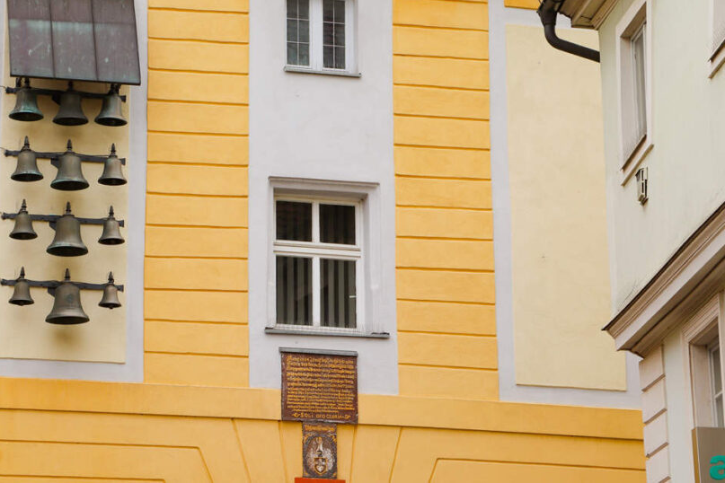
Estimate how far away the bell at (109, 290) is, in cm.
2029.7
